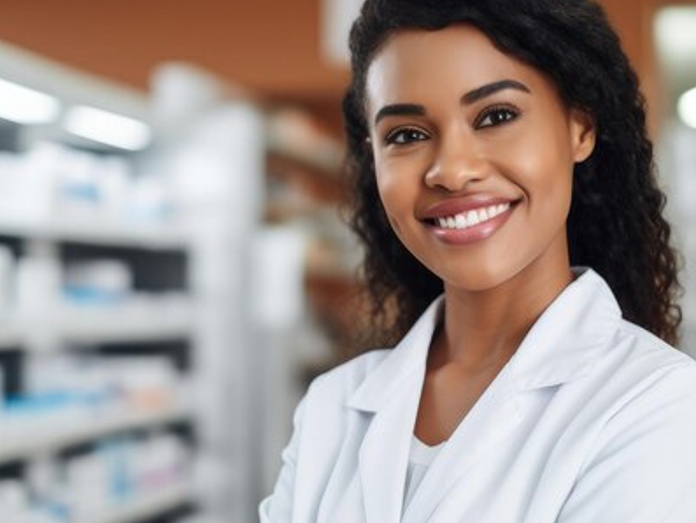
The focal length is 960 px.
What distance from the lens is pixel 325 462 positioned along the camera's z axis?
1448 millimetres

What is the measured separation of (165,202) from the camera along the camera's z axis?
14.2ft

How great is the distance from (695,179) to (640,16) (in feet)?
4.21

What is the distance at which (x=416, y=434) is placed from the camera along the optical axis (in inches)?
56.2

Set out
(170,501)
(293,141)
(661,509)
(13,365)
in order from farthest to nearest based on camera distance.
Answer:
(293,141) > (170,501) > (13,365) > (661,509)

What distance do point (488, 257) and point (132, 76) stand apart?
502 centimetres

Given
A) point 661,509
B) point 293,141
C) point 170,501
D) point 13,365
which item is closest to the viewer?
point 661,509

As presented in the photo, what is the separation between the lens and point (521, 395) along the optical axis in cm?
129

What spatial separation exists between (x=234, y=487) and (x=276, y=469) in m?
0.36

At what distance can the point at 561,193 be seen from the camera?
130 centimetres

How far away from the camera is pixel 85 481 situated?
3619 millimetres

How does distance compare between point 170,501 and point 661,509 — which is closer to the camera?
point 661,509

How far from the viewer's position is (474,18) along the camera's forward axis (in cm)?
124

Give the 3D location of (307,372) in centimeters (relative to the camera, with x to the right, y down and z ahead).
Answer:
(-25, 70, 604)

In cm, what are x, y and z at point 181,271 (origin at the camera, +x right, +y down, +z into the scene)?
(-80, 5, 462)

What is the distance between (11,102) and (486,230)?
2.51 metres

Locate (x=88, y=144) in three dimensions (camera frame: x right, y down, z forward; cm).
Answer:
(-109, -49, 401)

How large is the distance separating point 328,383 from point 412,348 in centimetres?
15

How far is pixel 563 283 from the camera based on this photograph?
4.70 feet

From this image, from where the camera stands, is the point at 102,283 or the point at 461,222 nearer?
the point at 461,222

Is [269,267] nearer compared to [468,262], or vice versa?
[468,262]

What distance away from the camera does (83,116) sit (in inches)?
149

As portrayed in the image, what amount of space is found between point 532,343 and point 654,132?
399 cm
